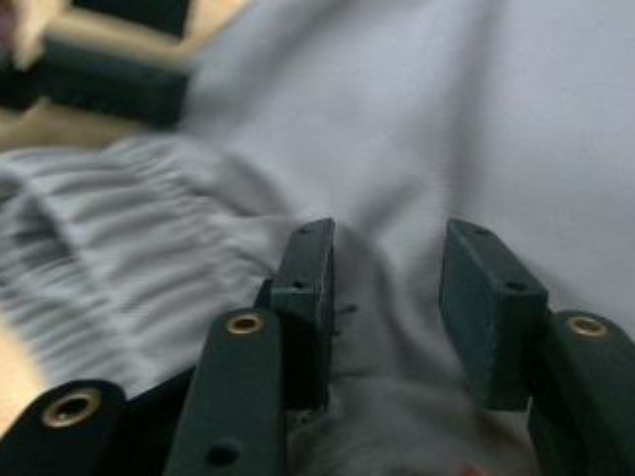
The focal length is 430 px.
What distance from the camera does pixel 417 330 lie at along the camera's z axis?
0.337ft

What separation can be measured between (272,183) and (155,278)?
0.06 m

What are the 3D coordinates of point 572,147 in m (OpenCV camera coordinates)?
(0.080, -0.028, 0.129)

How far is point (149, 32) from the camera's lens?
0.540 feet

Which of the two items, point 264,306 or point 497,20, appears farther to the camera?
point 497,20

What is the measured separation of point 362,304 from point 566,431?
60mm

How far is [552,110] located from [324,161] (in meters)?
0.08

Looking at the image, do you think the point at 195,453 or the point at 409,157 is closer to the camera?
the point at 195,453

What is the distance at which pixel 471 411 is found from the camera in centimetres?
8.9

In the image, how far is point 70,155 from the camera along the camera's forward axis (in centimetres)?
15.6

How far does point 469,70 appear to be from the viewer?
15.0 centimetres

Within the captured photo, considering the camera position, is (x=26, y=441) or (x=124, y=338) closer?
(x=26, y=441)

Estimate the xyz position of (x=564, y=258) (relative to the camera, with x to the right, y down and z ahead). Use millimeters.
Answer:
(64, 5, 107)

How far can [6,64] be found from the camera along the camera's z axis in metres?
0.12

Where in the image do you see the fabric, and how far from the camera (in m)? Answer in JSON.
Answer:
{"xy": [562, 119], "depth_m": 0.134}

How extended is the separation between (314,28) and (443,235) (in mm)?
116

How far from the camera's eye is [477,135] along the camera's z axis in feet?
0.43

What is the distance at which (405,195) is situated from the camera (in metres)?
0.13
